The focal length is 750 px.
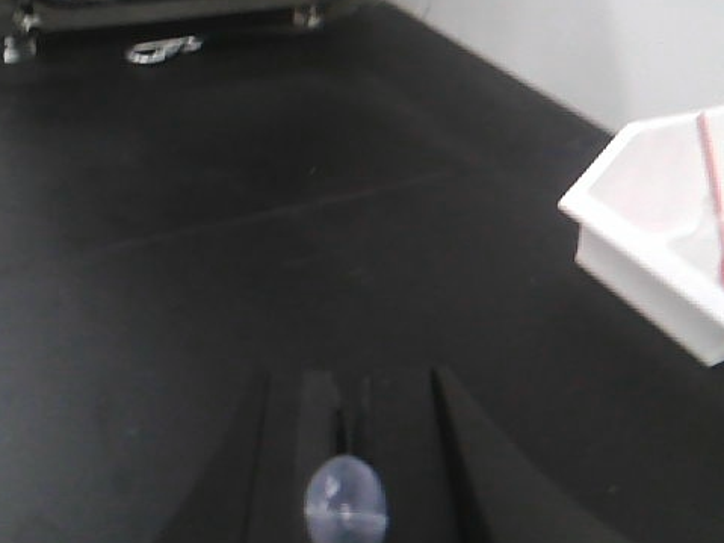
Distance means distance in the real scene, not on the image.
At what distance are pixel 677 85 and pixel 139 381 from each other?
57.0 cm

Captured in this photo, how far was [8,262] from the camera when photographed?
54.0cm

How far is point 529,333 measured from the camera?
529 millimetres

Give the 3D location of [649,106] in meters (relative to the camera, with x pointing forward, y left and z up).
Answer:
(0.757, -0.291, 0.168)

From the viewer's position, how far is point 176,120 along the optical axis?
74.4 centimetres

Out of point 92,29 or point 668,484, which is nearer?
point 668,484

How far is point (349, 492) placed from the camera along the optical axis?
0.09m

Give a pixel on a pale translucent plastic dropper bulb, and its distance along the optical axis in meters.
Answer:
[345,516], 0.085 meters

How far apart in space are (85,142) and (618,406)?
51.3 cm

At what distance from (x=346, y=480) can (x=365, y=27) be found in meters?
0.98

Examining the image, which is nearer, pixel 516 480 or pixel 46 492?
pixel 516 480

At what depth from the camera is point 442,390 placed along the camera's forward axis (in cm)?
10.9

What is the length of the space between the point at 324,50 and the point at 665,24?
401 mm

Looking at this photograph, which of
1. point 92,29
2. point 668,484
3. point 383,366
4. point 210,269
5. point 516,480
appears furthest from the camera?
point 92,29

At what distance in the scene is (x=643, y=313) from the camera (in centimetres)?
55.7

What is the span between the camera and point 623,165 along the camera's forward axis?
1.826 ft

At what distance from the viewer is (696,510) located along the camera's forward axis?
428 millimetres

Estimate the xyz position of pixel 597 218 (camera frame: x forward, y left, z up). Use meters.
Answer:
(0.545, -0.171, 0.039)
